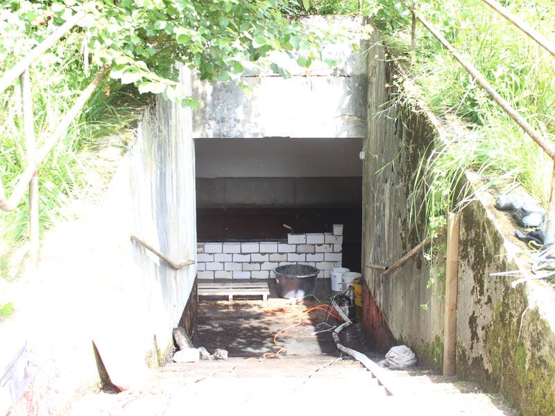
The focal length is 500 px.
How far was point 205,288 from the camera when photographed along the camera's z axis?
8.19 metres

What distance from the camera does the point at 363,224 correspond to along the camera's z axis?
6949mm

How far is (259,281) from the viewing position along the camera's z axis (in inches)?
344

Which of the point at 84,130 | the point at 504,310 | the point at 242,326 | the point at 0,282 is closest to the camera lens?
the point at 0,282

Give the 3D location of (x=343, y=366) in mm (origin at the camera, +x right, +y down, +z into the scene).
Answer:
(519, 1255, 3977)

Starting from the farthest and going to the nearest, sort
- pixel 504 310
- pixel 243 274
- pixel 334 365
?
pixel 243 274, pixel 334 365, pixel 504 310

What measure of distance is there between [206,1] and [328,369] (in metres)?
2.70

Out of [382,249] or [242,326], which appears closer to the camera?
[382,249]

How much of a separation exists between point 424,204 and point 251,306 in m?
4.70

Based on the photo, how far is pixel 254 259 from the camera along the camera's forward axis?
8.84 metres

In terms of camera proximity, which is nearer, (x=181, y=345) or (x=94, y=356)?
(x=94, y=356)

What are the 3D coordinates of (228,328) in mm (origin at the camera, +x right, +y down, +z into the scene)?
(-685, 1697, 7039)

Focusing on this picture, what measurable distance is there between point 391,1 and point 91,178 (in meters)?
3.95

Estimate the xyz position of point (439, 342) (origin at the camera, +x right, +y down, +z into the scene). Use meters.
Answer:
(1.08, 0.89, 3.35)

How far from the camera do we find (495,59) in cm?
349

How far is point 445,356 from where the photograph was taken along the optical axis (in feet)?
10.3

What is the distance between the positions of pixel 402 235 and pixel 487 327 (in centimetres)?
202

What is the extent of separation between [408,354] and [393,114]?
225 cm

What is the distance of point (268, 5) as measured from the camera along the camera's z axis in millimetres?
3080

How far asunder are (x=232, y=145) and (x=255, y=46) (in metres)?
7.99

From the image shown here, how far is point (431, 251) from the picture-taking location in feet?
10.8

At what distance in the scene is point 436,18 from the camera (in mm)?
4477
